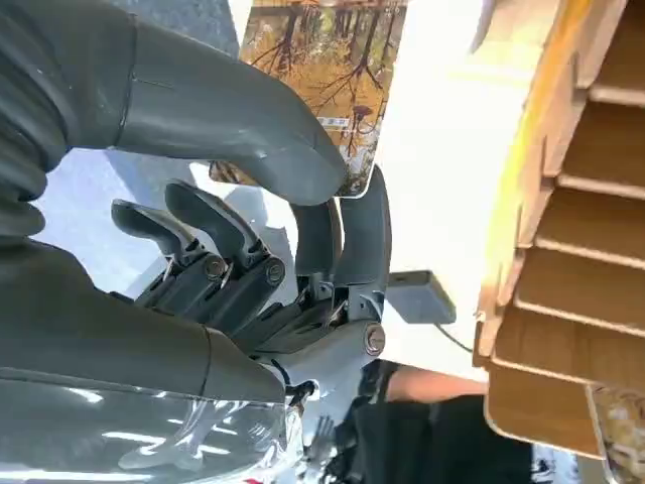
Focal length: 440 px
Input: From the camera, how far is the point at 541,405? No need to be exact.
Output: approximately 19 centimeters
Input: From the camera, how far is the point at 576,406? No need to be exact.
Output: approximately 19 centimeters
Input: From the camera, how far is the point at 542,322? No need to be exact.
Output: approximately 19 centimeters
